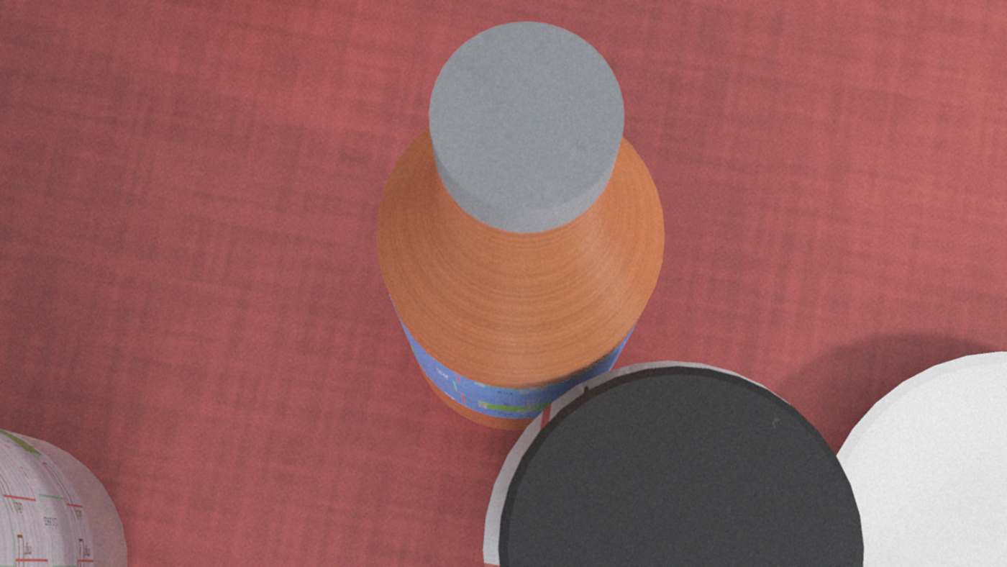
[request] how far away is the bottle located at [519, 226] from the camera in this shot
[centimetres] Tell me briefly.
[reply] The camera is 26.8 cm from the bottle located at [519, 226].
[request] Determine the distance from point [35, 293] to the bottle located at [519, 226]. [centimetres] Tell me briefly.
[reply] Estimated: 26.0 cm.
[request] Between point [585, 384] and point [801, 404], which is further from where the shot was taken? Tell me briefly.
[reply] Point [801, 404] is deeper.
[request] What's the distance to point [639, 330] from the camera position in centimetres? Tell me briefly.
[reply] I'd say 48.6 cm.
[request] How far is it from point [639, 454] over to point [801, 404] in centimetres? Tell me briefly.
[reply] Roughly 14.8 cm.
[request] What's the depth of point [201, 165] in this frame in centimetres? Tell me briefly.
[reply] It's about 49.4 cm away.
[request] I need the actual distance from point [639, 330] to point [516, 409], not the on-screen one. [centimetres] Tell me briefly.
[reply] ~8.0 cm
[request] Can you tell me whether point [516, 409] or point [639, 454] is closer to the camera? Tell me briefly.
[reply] It looks like point [639, 454] is nearer.
